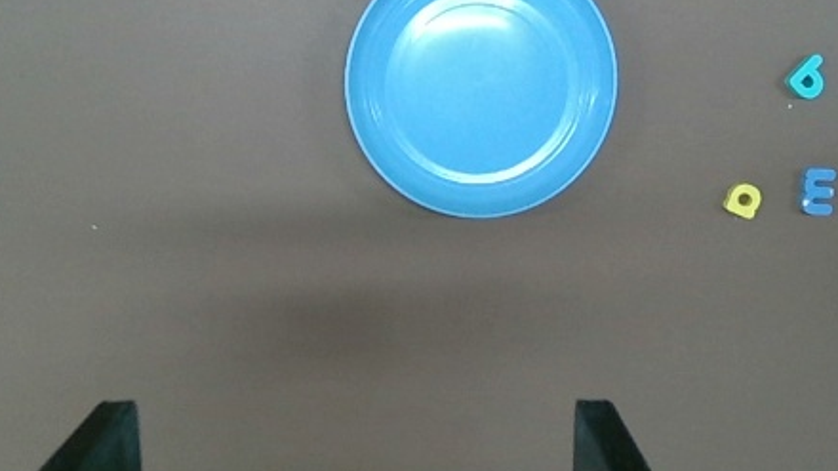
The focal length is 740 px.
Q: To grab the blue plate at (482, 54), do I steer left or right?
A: Right.
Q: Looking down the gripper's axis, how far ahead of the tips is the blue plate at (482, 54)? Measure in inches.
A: ~15.5 inches.
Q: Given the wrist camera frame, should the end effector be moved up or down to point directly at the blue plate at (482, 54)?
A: Up.
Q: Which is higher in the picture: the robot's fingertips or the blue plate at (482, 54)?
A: The blue plate at (482, 54).
